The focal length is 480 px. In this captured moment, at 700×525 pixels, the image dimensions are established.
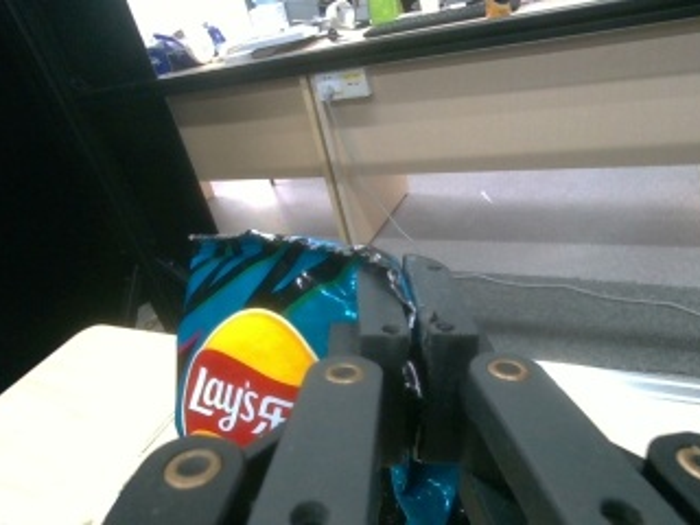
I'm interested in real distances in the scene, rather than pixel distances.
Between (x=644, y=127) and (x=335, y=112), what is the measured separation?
85.0 centimetres

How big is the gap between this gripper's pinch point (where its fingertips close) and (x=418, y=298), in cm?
2.2

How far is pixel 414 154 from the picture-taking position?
4.819ft

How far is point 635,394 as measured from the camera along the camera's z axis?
1.059ft

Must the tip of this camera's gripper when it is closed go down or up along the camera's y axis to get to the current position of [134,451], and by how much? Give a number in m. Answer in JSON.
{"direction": "down", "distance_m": 0.142}

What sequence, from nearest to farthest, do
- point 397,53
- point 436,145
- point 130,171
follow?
point 397,53
point 130,171
point 436,145

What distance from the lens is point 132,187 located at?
132.0 centimetres

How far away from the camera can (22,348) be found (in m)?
1.196

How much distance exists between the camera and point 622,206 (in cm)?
169.6

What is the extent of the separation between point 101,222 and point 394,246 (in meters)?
0.985

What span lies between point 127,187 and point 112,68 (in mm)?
322

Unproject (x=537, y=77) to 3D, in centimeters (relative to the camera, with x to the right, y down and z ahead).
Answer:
(48.2, -47.7, 121.6)

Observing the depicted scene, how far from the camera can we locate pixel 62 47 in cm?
113.0

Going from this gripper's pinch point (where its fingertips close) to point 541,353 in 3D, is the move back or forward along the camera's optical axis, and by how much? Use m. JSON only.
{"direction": "forward", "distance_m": 1.101}

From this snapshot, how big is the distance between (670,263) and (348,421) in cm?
162.4

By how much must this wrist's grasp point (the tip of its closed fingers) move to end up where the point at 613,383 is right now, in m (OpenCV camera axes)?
(0.182, 0.082, 0.230)

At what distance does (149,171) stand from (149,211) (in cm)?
13.3

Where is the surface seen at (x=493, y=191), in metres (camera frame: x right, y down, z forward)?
(0.605, -0.300, 2.002)

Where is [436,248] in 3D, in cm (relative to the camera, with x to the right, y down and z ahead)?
(31.4, -5.2, 172.9)

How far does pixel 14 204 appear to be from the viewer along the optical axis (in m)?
1.163

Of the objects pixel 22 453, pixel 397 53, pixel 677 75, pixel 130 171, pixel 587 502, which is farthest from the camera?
pixel 130 171

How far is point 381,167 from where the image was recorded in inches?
60.64

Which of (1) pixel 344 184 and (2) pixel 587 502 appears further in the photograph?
(1) pixel 344 184

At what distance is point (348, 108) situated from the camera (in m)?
1.451

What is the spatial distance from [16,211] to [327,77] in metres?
0.891

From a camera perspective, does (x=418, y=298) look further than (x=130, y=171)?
No
